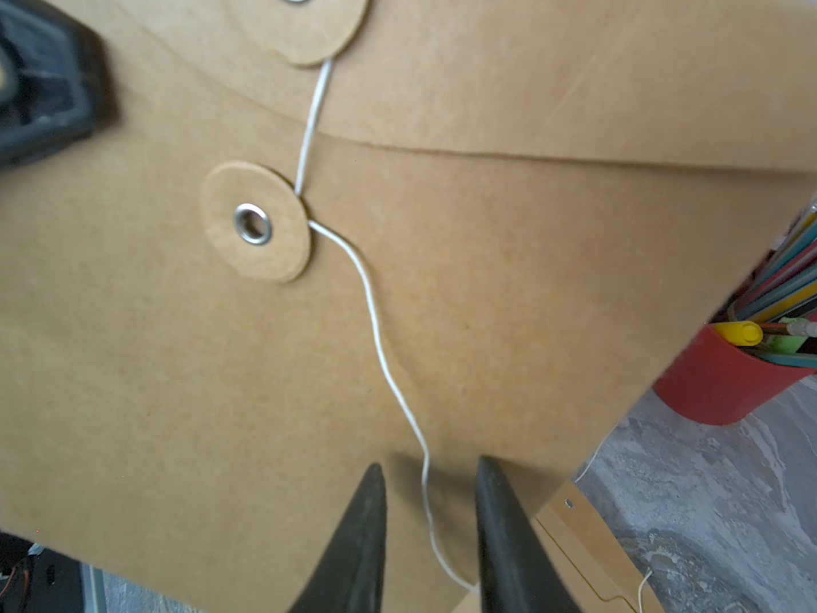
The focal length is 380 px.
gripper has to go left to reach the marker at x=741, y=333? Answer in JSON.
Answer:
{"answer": false}
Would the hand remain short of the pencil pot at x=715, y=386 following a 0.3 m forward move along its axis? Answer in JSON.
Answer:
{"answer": false}
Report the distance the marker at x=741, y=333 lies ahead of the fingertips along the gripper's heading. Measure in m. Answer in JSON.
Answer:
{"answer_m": 0.141}
